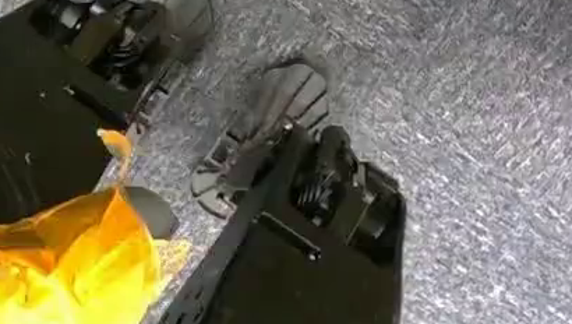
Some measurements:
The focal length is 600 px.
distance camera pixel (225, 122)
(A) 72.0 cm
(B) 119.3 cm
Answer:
A
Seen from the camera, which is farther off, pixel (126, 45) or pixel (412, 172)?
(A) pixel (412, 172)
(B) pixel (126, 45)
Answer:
A
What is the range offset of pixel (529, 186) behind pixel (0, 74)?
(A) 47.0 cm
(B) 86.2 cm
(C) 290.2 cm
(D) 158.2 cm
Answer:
A
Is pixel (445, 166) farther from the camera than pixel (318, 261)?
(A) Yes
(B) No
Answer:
A
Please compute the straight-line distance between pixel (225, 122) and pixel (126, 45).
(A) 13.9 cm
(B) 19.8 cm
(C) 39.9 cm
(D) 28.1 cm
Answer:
C
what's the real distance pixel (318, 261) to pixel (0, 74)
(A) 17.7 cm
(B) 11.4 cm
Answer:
A
